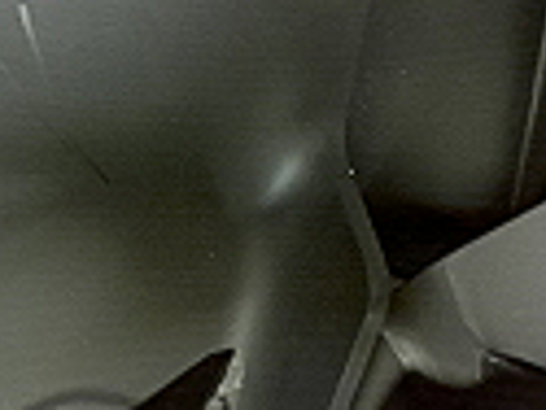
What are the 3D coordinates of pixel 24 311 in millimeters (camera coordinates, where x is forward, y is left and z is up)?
(133, 85, -36)

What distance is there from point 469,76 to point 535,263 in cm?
15.3

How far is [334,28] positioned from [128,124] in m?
0.088

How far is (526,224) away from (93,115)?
149mm

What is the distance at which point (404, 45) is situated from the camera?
21.6 centimetres

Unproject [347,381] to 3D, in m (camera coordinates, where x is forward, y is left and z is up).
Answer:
(0.159, -0.031, -0.073)

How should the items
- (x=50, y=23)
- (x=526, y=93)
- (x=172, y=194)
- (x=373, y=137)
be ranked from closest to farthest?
(x=50, y=23) → (x=172, y=194) → (x=373, y=137) → (x=526, y=93)

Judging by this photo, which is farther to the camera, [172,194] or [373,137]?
[373,137]

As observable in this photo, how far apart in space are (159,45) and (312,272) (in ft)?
0.335

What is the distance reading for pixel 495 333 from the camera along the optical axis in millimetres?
136

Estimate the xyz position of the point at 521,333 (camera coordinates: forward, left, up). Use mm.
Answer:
(131, -85, -44)

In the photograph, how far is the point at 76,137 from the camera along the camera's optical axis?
0.424 ft

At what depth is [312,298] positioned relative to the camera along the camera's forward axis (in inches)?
6.39

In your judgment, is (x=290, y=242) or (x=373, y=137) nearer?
(x=290, y=242)

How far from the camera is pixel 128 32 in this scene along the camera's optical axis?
127 mm

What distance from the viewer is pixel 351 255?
15.3 cm

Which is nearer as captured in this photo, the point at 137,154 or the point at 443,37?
the point at 137,154

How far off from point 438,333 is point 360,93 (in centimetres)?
12.6

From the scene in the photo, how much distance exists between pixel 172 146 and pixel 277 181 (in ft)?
0.145

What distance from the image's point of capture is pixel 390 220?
9.50 inches

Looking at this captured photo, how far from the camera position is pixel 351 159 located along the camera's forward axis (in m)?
0.217

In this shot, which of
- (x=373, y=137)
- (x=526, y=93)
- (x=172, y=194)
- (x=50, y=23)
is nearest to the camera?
(x=50, y=23)

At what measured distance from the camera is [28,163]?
0.125 metres
